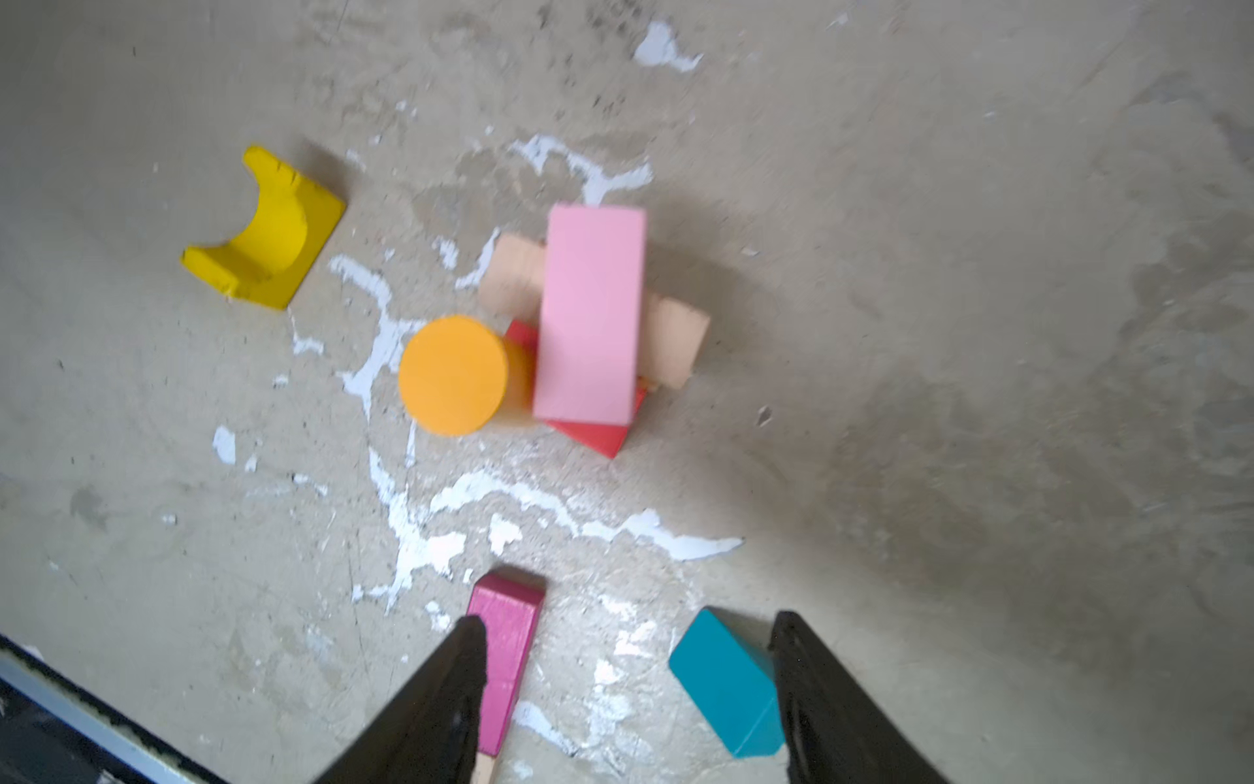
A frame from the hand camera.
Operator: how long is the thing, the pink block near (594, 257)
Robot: Roughly 5.9 cm.
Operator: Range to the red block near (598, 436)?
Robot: Roughly 17.0 cm.
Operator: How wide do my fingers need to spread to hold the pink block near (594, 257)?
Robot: Roughly 2.9 cm.
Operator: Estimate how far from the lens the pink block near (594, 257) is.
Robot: Roughly 13.0 cm.
